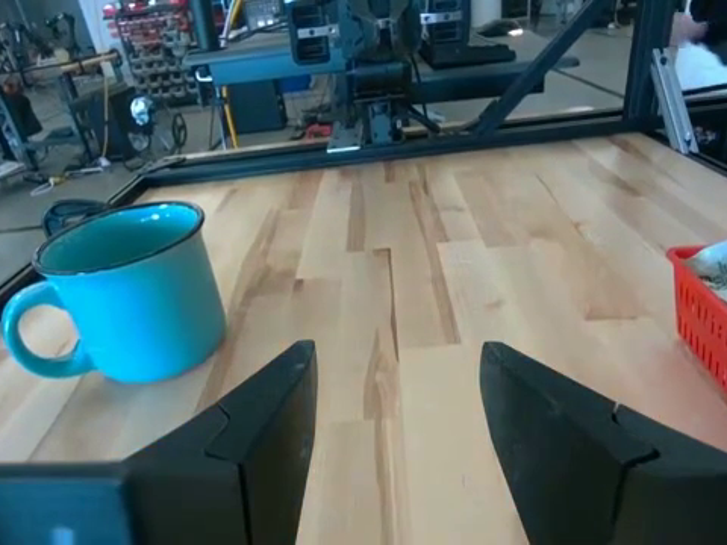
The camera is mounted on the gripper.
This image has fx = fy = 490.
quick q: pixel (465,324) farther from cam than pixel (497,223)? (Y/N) N.
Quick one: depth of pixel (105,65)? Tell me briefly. Roughly 328.1 cm.
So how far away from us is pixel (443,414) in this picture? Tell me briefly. It's 23.6 cm away.
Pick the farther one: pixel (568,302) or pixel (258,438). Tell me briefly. Pixel (568,302), I'd say.
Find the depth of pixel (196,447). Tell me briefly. I'd say 6.1 cm.
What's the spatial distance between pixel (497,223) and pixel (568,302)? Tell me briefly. Looks like 11.8 cm.
